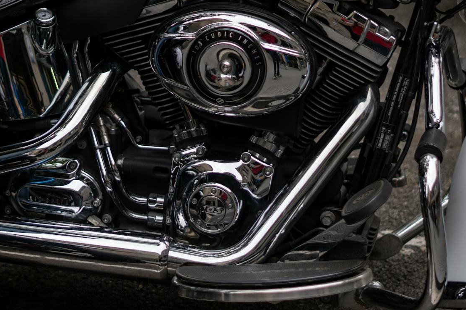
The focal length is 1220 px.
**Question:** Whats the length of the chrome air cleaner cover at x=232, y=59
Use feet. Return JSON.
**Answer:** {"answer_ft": 1.0}

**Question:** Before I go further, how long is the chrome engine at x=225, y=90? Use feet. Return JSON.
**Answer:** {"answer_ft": 2.6}

